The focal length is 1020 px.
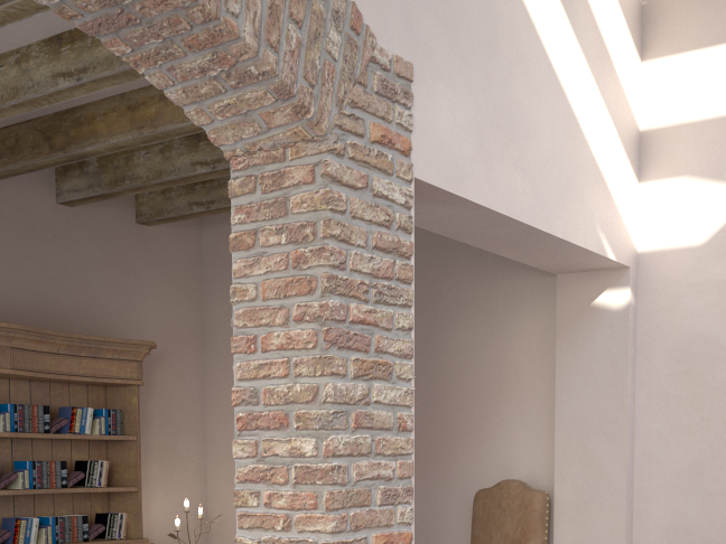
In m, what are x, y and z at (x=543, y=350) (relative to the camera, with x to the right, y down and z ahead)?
(0.91, 0.38, 5.18)

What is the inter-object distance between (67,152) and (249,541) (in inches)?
99.4

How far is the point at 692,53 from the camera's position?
4.96 metres

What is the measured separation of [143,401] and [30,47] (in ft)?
7.95

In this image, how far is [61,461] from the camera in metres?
5.44

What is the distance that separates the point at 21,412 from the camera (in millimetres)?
5295

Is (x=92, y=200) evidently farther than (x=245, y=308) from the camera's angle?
Yes

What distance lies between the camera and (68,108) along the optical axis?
5055mm

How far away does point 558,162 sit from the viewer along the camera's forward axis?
4.33 m

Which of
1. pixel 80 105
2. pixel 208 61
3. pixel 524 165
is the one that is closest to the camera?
pixel 208 61

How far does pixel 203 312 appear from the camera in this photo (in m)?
6.68

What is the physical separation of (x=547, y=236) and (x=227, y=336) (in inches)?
111

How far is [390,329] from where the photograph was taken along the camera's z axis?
326 centimetres

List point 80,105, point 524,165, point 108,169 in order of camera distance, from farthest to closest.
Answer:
point 108,169
point 80,105
point 524,165

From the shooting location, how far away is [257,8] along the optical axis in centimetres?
294

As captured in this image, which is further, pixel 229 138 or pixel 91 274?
pixel 91 274

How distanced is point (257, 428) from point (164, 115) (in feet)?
6.34

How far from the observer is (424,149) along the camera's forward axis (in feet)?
11.6

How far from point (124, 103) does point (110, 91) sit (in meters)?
0.07

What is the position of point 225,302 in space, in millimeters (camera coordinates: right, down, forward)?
(-848, 202, 6576)

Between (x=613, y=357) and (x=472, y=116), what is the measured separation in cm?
160

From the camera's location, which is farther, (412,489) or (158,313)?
(158,313)

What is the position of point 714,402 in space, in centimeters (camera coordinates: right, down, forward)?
(161, 57, 460)
